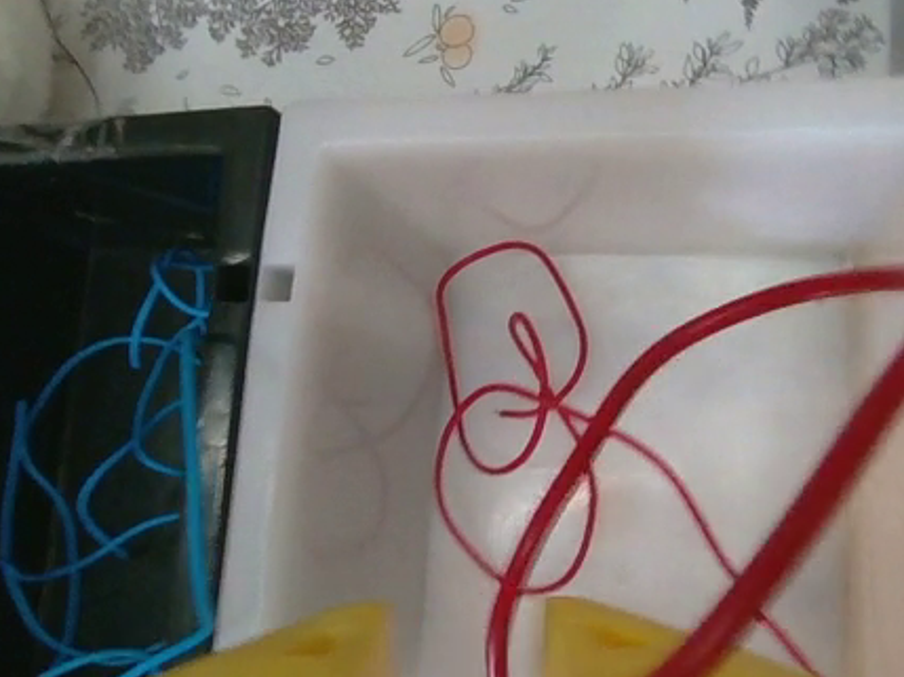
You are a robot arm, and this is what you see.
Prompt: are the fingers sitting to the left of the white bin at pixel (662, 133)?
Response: yes

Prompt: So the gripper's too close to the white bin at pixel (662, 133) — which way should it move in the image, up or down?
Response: down

